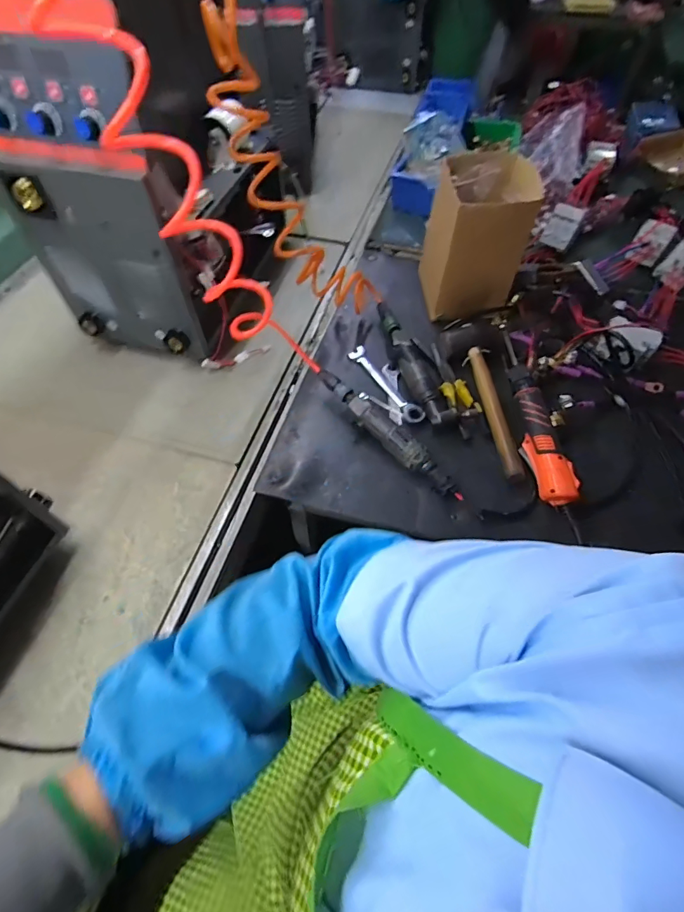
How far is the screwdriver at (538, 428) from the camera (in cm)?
64.7
